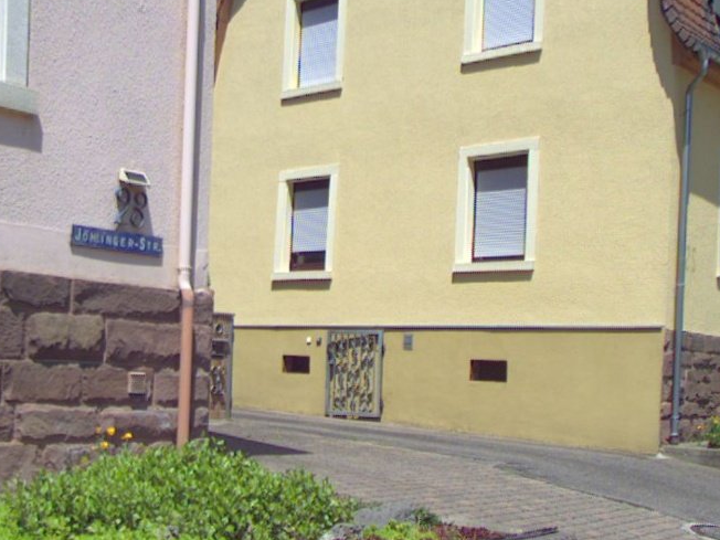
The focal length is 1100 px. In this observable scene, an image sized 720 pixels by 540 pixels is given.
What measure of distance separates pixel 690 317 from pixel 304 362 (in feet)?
19.5

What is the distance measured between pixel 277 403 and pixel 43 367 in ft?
36.9

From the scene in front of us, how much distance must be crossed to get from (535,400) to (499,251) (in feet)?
6.85

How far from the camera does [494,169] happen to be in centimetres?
1595

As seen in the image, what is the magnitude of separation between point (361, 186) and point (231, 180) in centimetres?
277

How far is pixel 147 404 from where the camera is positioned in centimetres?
718

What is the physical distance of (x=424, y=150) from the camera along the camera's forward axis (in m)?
16.5

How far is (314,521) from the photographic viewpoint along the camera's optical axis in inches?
201

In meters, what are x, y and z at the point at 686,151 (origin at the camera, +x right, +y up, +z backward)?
(3.93, 1.36, -14.49)

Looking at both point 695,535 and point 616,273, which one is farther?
point 616,273

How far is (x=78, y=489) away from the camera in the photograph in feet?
14.8

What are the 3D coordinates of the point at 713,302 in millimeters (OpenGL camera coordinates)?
(4339, -430, -14604)

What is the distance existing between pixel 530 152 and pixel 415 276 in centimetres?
231

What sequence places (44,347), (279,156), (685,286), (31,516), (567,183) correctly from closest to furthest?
1. (31,516)
2. (44,347)
3. (685,286)
4. (567,183)
5. (279,156)

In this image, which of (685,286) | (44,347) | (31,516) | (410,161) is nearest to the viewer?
(31,516)

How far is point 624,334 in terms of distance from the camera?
14360mm

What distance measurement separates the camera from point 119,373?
22.9 ft

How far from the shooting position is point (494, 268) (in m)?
15.6

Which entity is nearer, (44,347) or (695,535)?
(44,347)

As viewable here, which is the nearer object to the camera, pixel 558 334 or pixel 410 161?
pixel 558 334

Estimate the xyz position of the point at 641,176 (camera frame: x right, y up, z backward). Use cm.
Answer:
(342, 108, -1454)

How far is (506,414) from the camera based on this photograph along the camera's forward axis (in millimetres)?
15207

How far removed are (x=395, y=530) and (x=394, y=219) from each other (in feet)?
37.5
